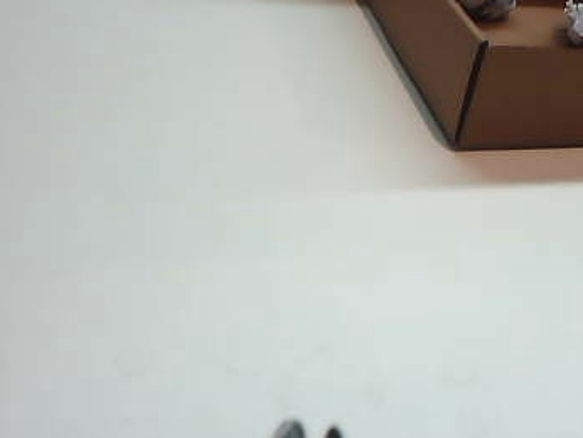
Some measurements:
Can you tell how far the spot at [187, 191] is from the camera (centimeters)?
34.0 cm
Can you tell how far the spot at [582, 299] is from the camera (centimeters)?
31.4 cm
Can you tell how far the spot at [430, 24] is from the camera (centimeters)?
39.7 cm
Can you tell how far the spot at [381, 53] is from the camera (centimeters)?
45.3 cm
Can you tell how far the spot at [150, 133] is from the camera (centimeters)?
36.9 cm
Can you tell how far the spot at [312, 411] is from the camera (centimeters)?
26.3 cm
